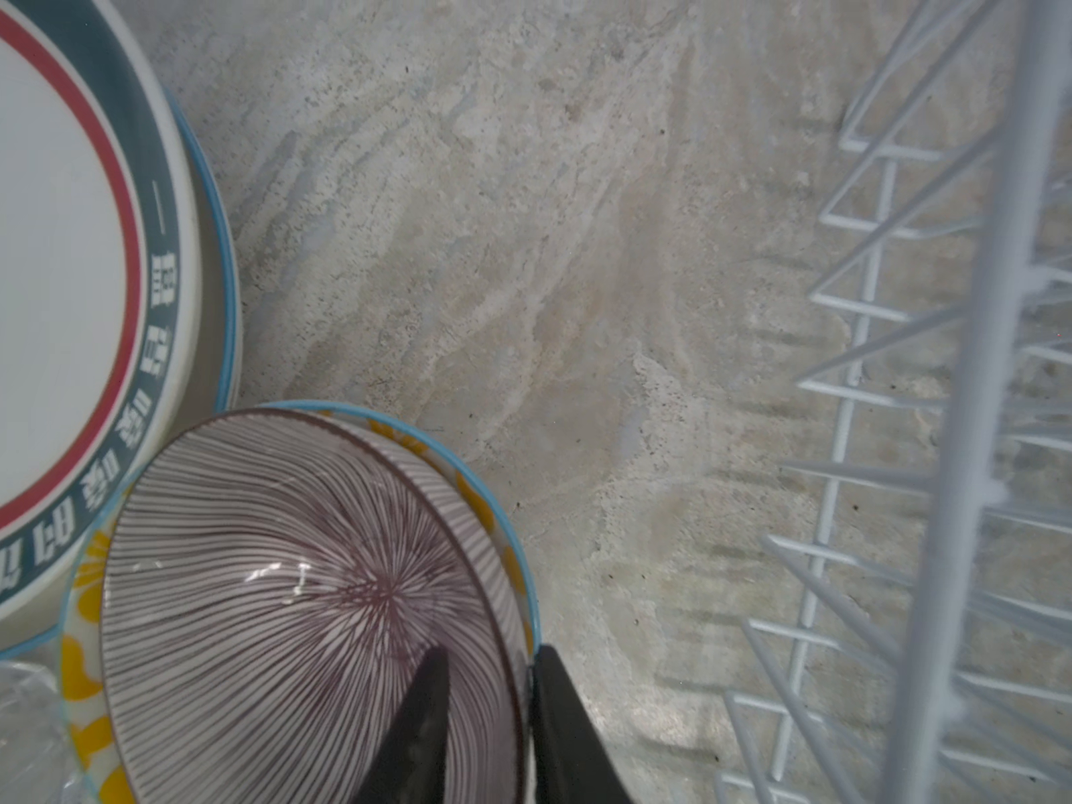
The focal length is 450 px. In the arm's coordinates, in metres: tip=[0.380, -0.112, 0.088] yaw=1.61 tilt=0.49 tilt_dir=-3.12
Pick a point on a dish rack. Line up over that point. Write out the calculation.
Dish rack: pixel (1006, 634)
Spot straight below the gripper: (483, 563)
Gap right in the picture ≈ 0.204 m
Gap up in the picture ≈ -0.029 m
Picture right, in the arm's axes = (cos(yaw), sin(yaw)) = (cos(1.61), sin(1.61)) = (-0.039, 0.999)
Picture up, in the arm's axes = (-sin(yaw), cos(yaw)) = (-0.999, -0.039)
Move = gap right × picture right + gap up × picture up = 0.204 × (-0.039, 0.999) + (-0.029) × (-0.999, -0.039) = (0.021, 0.205) m
Target = tip + move = (0.380, -0.112) + (0.021, 0.205) = (0.401, 0.093) m
Distance to move = √(0.021² + 0.205²) = 0.206 m
Lined up before moving (within 0.02 m)? 0.206 ≥ 0.02, so no
